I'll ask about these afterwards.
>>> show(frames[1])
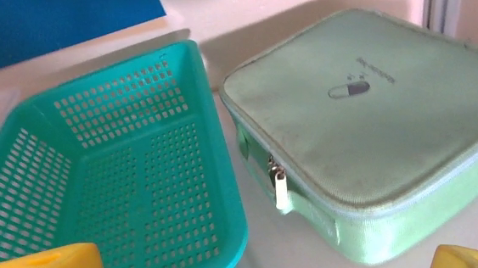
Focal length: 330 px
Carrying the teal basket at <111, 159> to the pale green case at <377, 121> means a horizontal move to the right in the frame.
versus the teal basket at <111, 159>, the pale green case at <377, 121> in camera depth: closer
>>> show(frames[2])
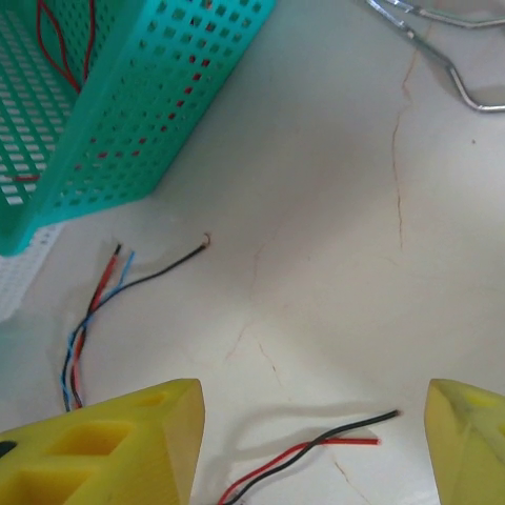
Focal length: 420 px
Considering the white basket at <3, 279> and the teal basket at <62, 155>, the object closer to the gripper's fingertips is the teal basket.
